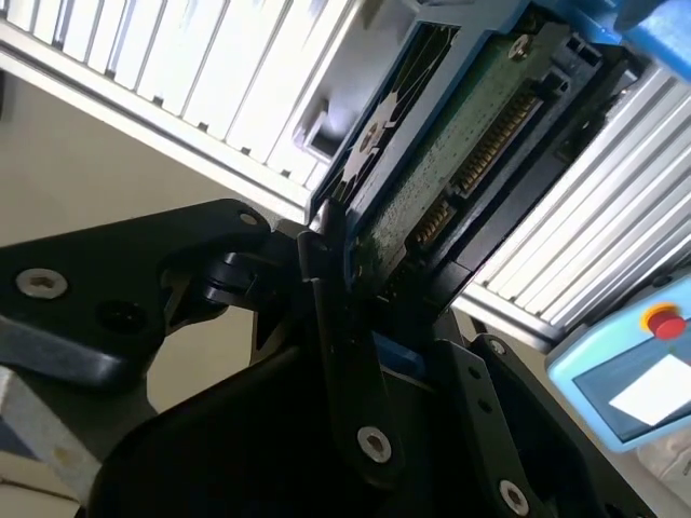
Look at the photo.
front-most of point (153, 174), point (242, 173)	Point (242, 173).
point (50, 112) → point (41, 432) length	1417 mm.
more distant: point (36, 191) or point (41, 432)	Point (36, 191).
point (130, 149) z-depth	1227 mm.
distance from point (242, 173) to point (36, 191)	1273 mm.
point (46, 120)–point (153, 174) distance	311 mm.
